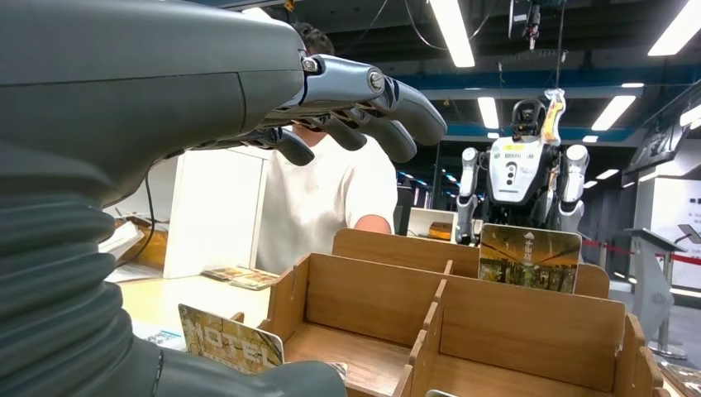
Of the point at (311, 184) and the point at (517, 329), the more remote from the camera is the point at (311, 184).
Comparing the point at (320, 289) and the point at (574, 176), the more distant object is the point at (574, 176).
Looking through the camera, the point at (494, 327) is about 8.3 inches away.
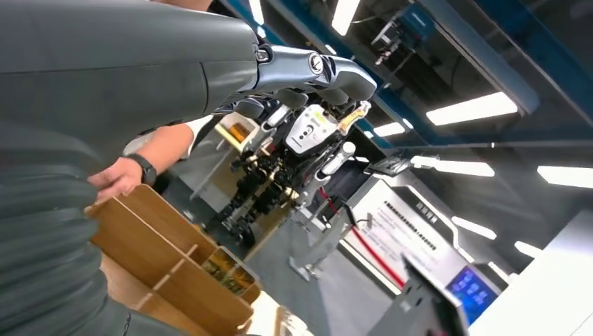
Of the point at (179, 230) and the point at (286, 169), the more remote from the camera is the point at (286, 169).
Looking through the camera, the point at (105, 239) is about 11.8 inches away.
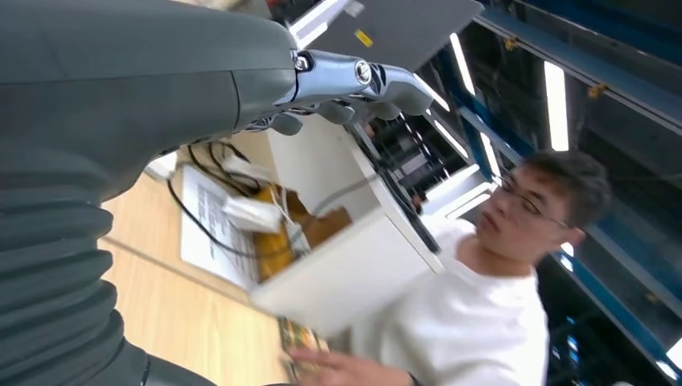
Looking through the camera, the point at (241, 219) is about 22.3 inches away.
